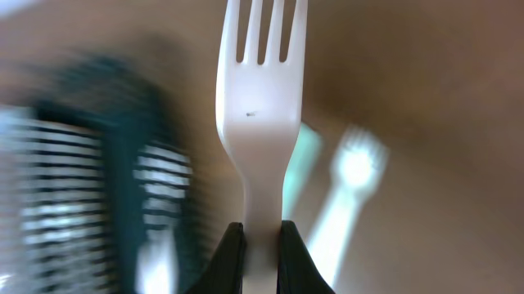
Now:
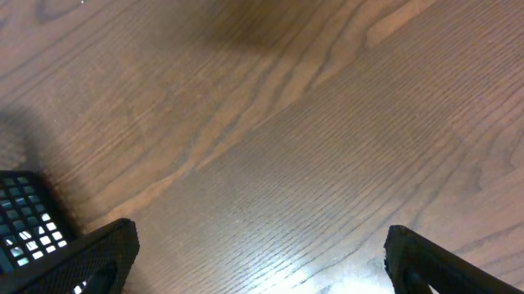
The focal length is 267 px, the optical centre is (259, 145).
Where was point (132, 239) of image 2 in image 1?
on the gripper
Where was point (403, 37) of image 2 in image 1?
out of view
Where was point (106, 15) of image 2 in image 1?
out of view
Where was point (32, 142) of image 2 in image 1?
[191, 75]
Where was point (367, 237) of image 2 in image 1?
out of view
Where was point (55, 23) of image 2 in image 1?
out of view
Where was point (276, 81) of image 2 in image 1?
[478, 87]
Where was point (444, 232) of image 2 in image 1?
out of view
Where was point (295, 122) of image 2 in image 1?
[490, 137]
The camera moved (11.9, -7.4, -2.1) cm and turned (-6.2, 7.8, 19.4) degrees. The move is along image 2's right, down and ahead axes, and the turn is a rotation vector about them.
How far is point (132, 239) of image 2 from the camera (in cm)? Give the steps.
Match in image 1: it moves with the camera, so can't triangulate
Depth ~ 9.6 cm
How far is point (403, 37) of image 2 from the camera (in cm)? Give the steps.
Match in image 1: out of view, so can't triangulate
Depth ~ 26.7 cm
